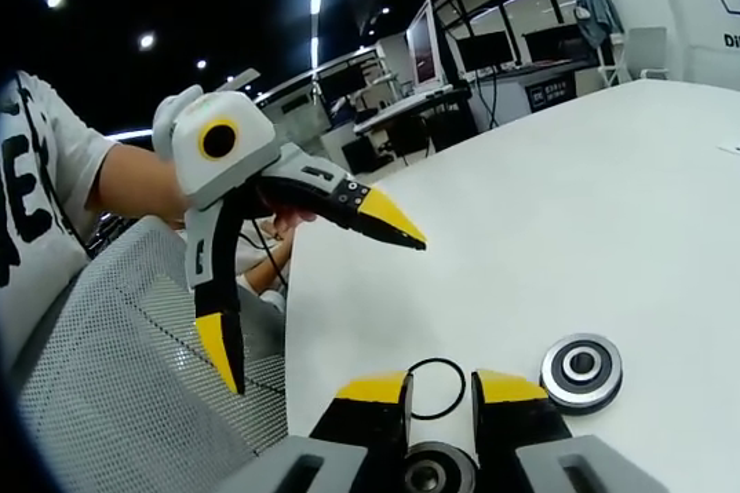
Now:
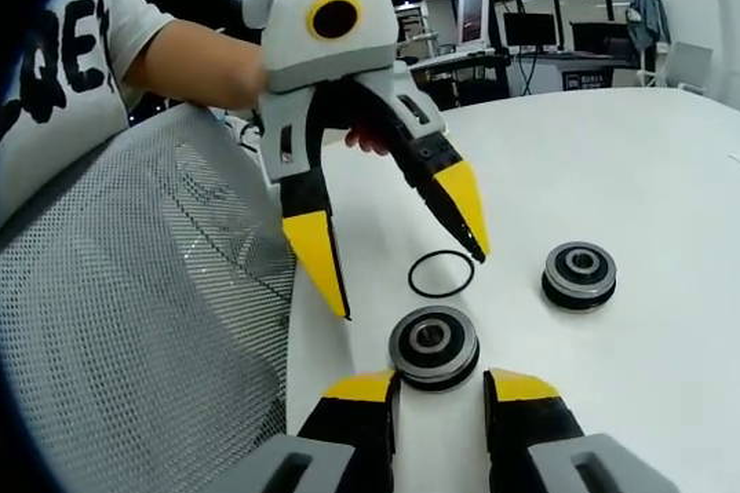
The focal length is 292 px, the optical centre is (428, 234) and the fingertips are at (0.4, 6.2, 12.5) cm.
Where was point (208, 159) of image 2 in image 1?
[171, 272]
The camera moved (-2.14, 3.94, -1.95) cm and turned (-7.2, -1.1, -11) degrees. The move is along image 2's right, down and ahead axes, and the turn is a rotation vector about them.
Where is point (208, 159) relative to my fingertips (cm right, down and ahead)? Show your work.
Same point in image 1: (171, 272)
Lens distortion: too large to triangulate
Depth ≈ 19.9 cm
Right of the camera ≈ -19.5 cm
Down from the camera ≈ -6.7 cm
Offset = (right, down, depth) - fingertips = (-19.5, -6.7, 19.9) - (0.4, 6.2, 12.5) = (-19.9, -12.9, 7.4) cm
Would the fingertips close on that exact spot? no
